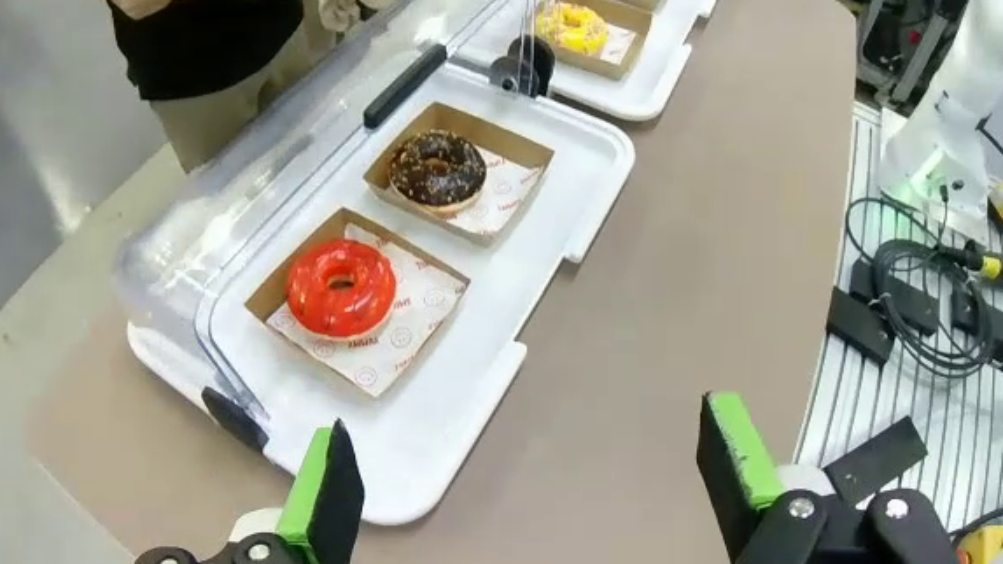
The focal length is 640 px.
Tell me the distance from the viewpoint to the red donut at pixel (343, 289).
Around 0.53 metres.

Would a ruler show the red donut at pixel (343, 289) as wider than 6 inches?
Nope

